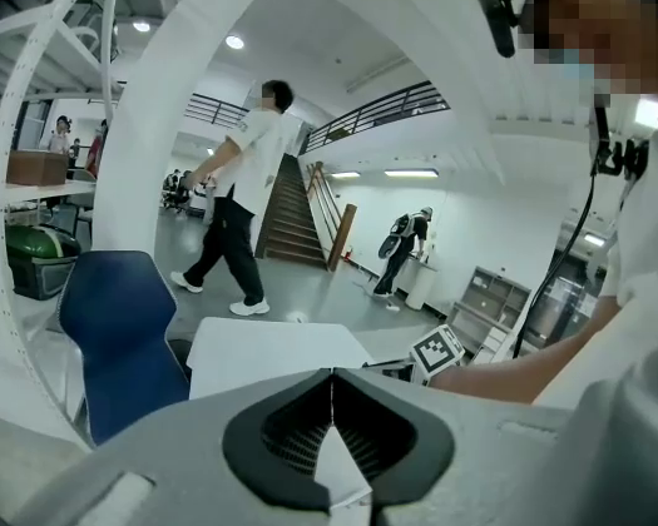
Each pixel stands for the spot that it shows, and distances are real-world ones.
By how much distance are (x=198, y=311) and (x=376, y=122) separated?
4602 millimetres

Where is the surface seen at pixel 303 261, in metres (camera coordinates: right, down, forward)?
(-0.459, -0.037, 3.444)

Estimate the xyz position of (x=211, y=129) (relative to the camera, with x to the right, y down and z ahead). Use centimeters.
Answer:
(-347.8, -398.9, 451.4)

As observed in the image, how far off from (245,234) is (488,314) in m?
3.183

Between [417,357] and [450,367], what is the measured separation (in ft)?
0.199

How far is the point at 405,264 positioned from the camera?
3.527 metres

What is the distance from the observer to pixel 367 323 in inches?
76.97

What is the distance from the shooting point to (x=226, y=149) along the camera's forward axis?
0.901 metres

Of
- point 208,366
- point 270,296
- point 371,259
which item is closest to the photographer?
point 208,366

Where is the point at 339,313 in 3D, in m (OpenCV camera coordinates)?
(0.107, 0.550, 1.990)

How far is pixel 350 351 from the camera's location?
2.389 feet

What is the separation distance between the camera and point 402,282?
138.13 inches

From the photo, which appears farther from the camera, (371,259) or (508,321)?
(371,259)

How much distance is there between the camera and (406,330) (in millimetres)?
2051

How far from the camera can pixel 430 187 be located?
11.051 feet

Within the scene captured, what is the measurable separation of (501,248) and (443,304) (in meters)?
1.301

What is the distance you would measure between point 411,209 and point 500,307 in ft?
8.053

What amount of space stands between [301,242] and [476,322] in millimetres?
3338

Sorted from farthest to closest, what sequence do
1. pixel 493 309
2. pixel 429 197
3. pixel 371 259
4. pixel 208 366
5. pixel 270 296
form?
pixel 371 259, pixel 429 197, pixel 493 309, pixel 270 296, pixel 208 366

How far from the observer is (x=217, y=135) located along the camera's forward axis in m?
4.656

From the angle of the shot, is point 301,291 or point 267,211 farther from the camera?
point 267,211

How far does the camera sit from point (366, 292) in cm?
297.5

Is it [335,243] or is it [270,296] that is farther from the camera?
[335,243]
